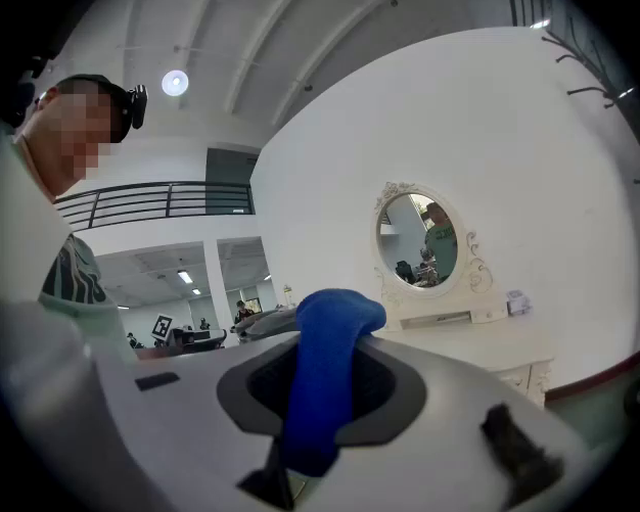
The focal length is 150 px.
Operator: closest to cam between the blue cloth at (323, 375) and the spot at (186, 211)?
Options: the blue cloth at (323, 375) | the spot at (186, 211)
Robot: the blue cloth at (323, 375)
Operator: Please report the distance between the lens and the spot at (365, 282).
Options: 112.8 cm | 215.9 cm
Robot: 112.8 cm
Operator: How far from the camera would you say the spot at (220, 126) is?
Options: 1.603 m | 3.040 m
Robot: 3.040 m
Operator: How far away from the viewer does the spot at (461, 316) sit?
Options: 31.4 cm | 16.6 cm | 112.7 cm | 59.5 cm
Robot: 59.5 cm
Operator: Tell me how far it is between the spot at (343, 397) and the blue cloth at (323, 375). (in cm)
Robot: 1.8 cm
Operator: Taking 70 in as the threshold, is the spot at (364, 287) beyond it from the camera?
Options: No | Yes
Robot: No
